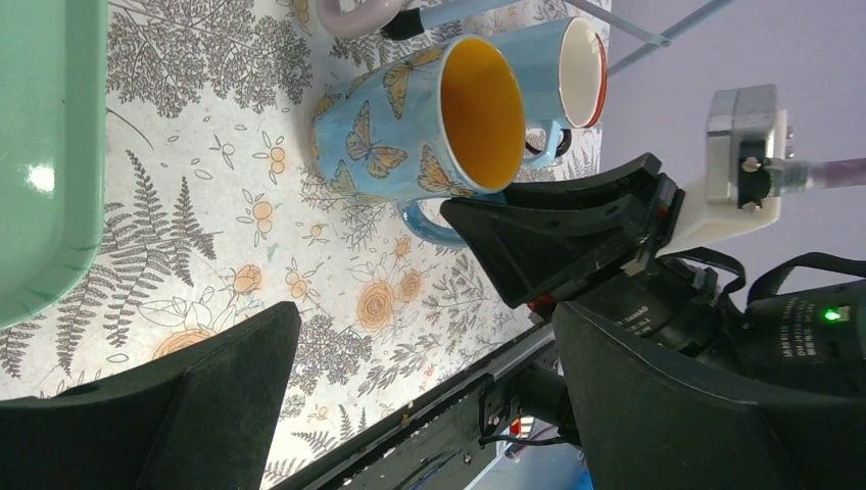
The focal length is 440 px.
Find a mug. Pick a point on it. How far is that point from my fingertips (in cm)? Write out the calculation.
Where the fingertips would meet: at (428, 305), depth ≈ 14.9 cm
Mug: at (419, 130), depth ≈ 22.3 cm
Ahead = object depth - fingertip depth = 22.3 - 14.9 = 7.4 cm
Right of the fingertips ≈ -0.6 cm
Down from the fingertips ≈ -7.9 cm
Straight-line distance = √(ahead² + right² + down²) = √(7.4² + (-0.6)² + (-7.9)²) = 10.8 cm
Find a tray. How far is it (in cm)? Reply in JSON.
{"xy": [52, 30], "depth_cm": 18.5}
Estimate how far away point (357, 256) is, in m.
0.341
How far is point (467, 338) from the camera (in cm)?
47.8
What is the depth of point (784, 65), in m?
0.584
